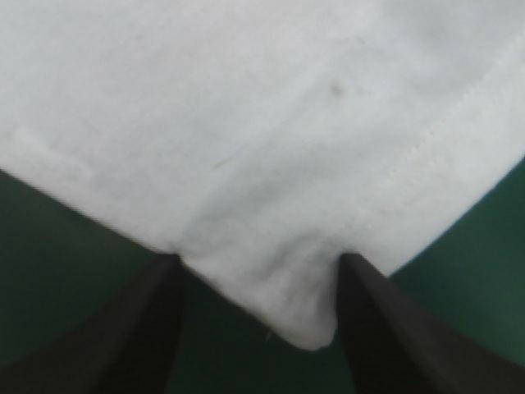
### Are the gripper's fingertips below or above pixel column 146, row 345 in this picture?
Above.

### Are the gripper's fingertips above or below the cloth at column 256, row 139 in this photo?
Below.

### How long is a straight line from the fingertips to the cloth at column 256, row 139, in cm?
4.3 cm.

